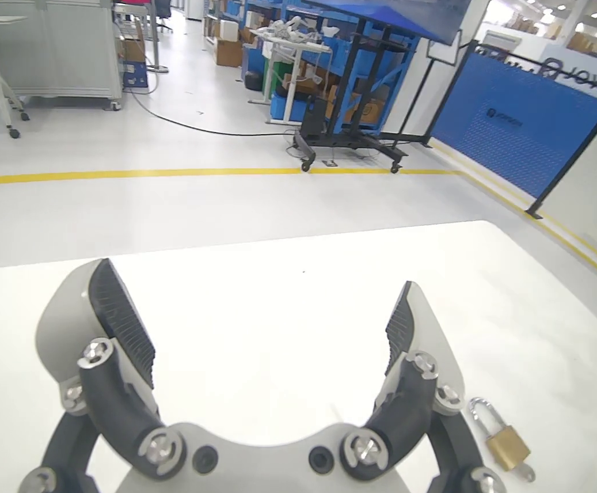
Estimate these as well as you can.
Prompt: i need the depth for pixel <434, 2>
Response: About 2.08 meters from the camera.

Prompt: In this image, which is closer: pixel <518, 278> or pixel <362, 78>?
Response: Should be pixel <518, 278>.

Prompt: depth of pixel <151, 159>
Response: It's 1.91 meters away.

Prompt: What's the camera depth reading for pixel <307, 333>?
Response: 0.34 meters.

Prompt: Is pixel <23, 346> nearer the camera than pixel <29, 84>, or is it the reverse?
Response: Pixel <23, 346> is closer.

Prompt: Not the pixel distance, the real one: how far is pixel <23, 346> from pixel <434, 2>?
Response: Straight line: 2.90 meters.

